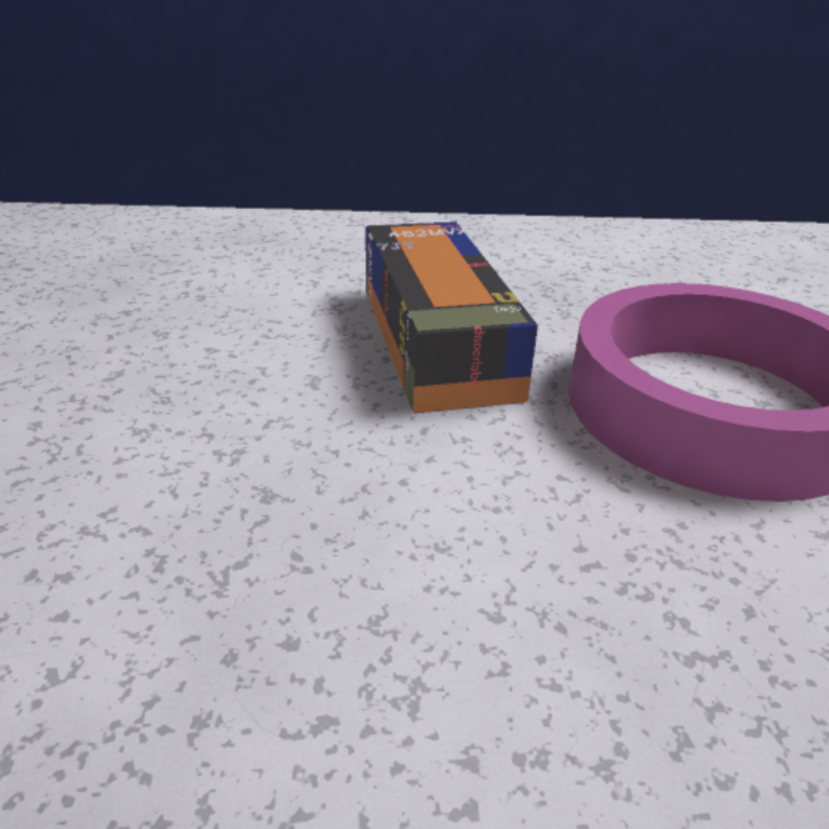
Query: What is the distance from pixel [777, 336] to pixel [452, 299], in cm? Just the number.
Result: 11.8
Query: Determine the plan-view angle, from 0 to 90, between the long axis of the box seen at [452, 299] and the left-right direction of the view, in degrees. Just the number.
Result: 78
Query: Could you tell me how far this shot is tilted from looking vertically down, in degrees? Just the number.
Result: 56
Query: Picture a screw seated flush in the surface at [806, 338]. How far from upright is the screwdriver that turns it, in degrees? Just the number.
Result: 90
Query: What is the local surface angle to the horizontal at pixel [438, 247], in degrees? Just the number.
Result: 0
